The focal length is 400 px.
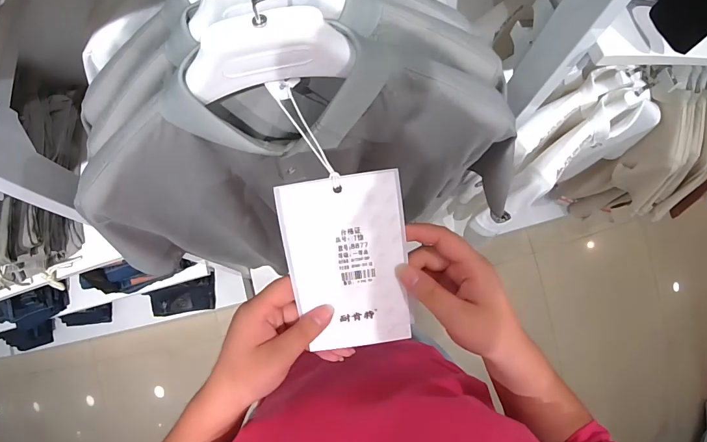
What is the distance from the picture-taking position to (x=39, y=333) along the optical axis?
1154mm

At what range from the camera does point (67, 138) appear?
0.576 m

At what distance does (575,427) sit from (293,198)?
1.113ft

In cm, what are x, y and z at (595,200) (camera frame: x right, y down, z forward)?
(83.5, -8.1, 120.6)

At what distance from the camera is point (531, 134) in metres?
0.638

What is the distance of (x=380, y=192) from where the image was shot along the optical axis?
0.287m

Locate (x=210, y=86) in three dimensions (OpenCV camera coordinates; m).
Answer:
(-0.099, -0.094, 0.255)

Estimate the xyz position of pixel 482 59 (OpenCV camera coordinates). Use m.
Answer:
(0.123, -0.157, 0.351)

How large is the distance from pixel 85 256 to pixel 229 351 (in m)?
0.474

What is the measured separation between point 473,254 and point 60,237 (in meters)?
0.652

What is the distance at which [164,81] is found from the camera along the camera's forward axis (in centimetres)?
28.0

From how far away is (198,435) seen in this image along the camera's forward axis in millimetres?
281

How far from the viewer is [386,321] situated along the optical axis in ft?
1.013

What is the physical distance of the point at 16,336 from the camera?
1.131m

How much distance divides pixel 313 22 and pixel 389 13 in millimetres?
130

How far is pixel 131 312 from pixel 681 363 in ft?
7.496

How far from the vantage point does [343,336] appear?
30.8 centimetres
